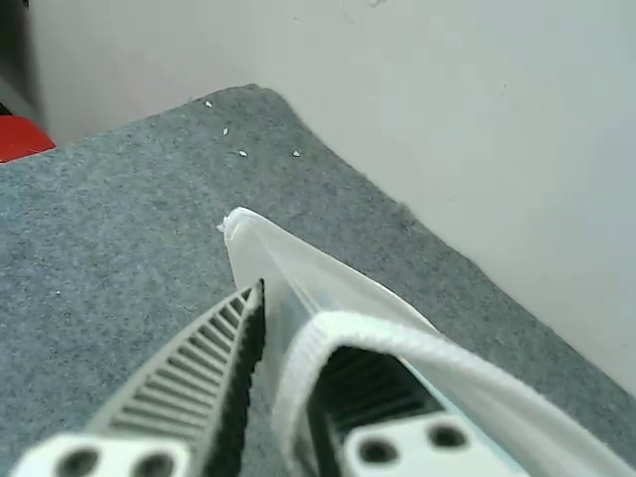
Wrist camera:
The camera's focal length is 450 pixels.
Prompt: Is the pale wall @ (477,119) out past 660 millimeters from the camera?
(A) No
(B) Yes
Response: A

Prompt: Is the spot at (540,106) out past 880 millimeters from the camera?
(A) No
(B) Yes
Response: A

Prompt: Is the spot at (262,89) out past 900 millimeters from the camera?
(A) No
(B) Yes
Response: A

Prompt: Is the spot at (129,191) out past 200 millimeters from the camera?
(A) Yes
(B) No
Response: A

Prompt: Is the spot at (223,47) out past 1000 millimeters from the camera?
(A) Yes
(B) No
Response: B

